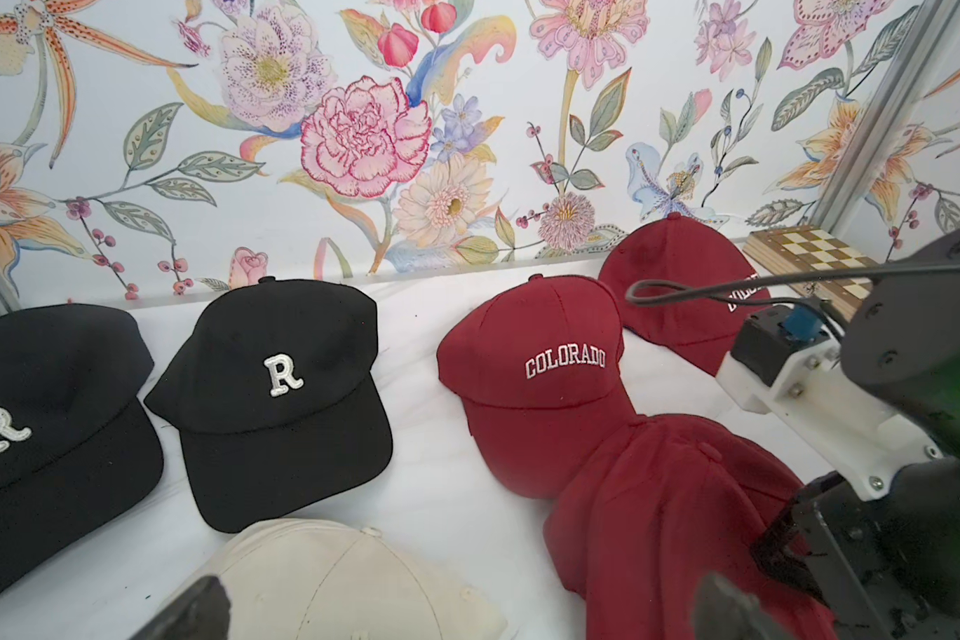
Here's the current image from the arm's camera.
Input: Checking alignment with the cream cap near (350, 627): does the arm go left or right? Tell me briefly.
Output: Going by the photo, left.
Input: In the gripper's frame of reference, is the cream cap near (350, 627) up or down from the jaws' axis, and how much? Answer in a sentence.
Output: You need 137 mm down.
